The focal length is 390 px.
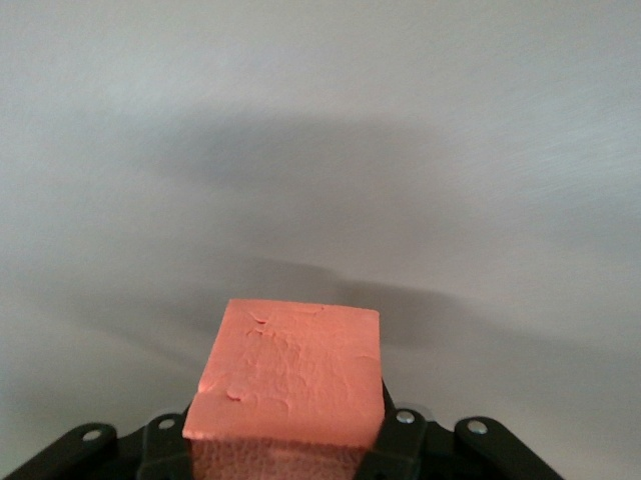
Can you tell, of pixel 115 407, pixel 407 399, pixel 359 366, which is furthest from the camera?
pixel 115 407

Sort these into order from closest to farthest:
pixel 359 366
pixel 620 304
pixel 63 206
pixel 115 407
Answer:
pixel 359 366, pixel 620 304, pixel 63 206, pixel 115 407

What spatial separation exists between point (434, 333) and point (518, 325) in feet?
0.138

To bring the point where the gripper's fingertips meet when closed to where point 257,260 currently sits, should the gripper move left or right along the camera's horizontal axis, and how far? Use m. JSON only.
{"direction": "left", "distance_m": 0.026}

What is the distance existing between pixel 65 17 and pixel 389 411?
264 millimetres

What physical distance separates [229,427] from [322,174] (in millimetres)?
129

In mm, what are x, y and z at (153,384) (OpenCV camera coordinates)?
(-116, 99, 265)

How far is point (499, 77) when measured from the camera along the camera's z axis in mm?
174

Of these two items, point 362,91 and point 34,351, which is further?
point 34,351

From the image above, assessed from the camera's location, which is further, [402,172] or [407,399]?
[407,399]

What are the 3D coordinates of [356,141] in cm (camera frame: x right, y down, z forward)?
(1.7, -5.0, 19.5)

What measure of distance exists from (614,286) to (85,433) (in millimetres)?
219

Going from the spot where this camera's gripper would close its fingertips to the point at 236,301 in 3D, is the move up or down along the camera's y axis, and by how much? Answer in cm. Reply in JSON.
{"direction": "up", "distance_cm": 3.4}

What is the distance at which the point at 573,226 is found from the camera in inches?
7.08

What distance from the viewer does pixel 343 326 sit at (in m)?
0.155

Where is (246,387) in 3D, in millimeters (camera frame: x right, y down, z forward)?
(-25, 48, 126)

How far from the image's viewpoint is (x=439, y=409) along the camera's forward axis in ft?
0.715

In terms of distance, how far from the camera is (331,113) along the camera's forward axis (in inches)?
7.62

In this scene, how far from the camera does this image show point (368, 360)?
141mm

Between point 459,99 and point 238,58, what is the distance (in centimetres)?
11.2

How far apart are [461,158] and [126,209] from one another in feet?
0.638

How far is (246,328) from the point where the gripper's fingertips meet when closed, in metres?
0.035

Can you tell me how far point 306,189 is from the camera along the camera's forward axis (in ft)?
0.673

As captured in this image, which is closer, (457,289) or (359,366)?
(359,366)

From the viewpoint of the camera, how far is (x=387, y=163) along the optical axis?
194 millimetres

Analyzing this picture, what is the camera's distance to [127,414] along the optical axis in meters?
0.279

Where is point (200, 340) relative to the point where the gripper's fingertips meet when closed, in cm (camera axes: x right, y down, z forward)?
(-6.7, 0.3, 8.2)
